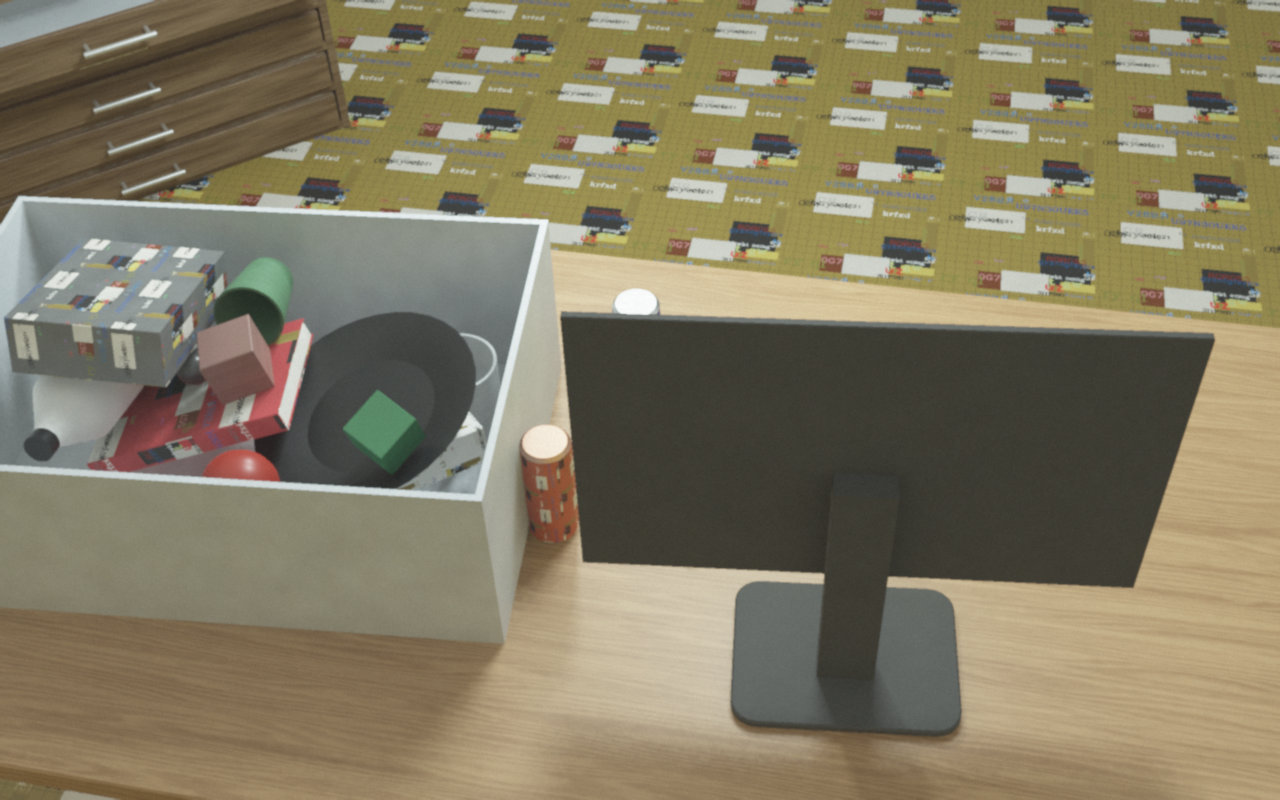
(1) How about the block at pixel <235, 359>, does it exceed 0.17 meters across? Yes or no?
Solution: No
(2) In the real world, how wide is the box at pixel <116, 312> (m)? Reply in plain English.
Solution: Maybe 0.19 meters.
